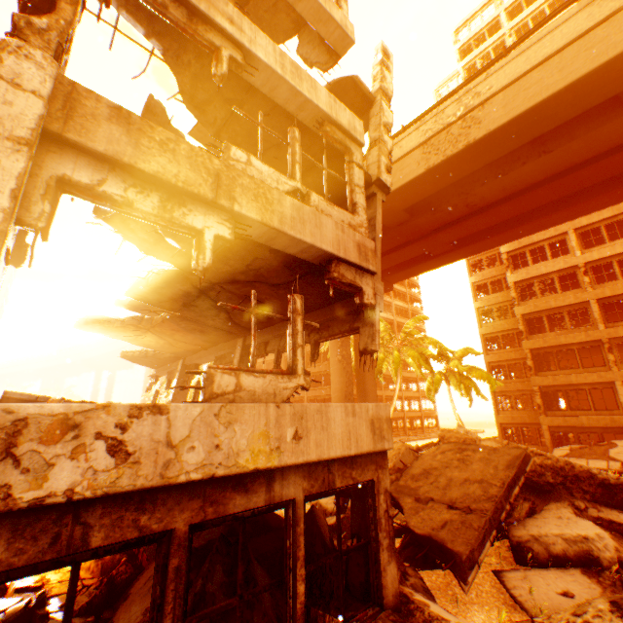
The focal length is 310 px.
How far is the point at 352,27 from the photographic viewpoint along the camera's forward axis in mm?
7828

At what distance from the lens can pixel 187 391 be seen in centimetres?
1295

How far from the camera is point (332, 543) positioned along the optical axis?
5082mm

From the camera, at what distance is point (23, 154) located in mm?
2535

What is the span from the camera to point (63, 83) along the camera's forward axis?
2941 millimetres

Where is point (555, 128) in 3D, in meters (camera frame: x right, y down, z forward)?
(11.82, -8.85, 15.10)

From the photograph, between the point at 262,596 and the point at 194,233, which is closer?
the point at 194,233

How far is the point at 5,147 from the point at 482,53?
47251 millimetres

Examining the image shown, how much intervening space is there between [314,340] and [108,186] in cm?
514

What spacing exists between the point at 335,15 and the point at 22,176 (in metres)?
8.14

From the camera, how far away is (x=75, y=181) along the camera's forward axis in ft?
9.50

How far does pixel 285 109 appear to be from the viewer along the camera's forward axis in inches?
231

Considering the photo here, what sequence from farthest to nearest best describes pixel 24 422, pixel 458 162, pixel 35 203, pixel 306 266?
1. pixel 458 162
2. pixel 306 266
3. pixel 35 203
4. pixel 24 422

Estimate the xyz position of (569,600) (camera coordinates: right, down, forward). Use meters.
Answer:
(4.16, 4.65, 5.02)

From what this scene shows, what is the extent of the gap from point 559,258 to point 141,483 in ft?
106

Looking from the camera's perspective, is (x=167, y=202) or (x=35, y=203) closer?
(x=35, y=203)

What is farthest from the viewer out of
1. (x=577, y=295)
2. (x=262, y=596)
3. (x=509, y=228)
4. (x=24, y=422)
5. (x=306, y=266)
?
(x=577, y=295)

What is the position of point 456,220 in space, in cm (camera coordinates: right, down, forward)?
(977, -615, 2105)

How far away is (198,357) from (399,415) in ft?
132

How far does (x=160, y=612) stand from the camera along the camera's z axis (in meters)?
2.61

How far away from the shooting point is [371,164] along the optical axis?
7.79m

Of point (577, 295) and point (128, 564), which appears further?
point (577, 295)

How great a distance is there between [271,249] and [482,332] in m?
34.3
